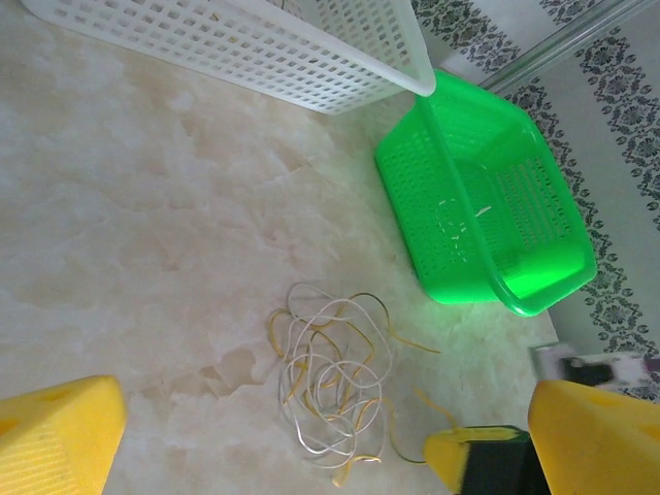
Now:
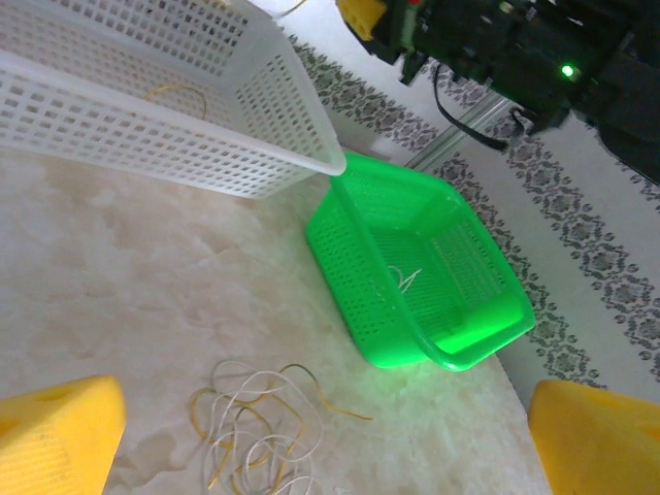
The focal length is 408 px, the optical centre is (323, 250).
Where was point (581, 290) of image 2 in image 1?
[648, 243]
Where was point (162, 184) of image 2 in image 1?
[237, 89]
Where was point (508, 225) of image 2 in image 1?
[580, 166]
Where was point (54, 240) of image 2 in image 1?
[136, 145]
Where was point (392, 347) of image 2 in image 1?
[459, 284]
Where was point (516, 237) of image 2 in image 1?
[586, 180]
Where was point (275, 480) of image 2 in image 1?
[342, 400]
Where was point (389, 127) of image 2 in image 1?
[467, 42]
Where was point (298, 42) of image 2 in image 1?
out of view
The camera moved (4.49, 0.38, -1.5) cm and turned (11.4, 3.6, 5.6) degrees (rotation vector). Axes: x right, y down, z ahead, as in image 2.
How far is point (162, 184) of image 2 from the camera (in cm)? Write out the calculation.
Match in image 1: (237, 89)
Lens distortion: small
With the camera's turn undone = (237, 89) rotated by (-11.4, -3.6, -5.6) degrees = (204, 185)
Disparity in x = 204 - 162 = 42 px
Pixels from centre = 204 - 323 = -119 px
Depth = (focal length * move right - pixels from centre * move ahead) / disparity = (408 * 4.49 - (-119) * (-1.5)) / 42 = (1831.92 - 178.5) / 42 = 1653.42 / 42 = 39.4 cm
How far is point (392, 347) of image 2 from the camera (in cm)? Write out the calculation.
Match in image 1: (459, 284)
Lens distortion: small
With the camera's turn undone = (459, 284) rotated by (-11.4, -3.6, -5.6) degrees = (442, 354)
Disparity in x = 442 - 392 = 50 px
Pixels from centre = 442 - 323 = 119 px
Depth = (focal length * move right - pixels from centre * move ahead) / disparity = (408 * 4.49 - 119 * (-1.5)) / 50 = (1831.92 - (-178.5)) / 50 = 2010.42 / 50 = 40.2 cm
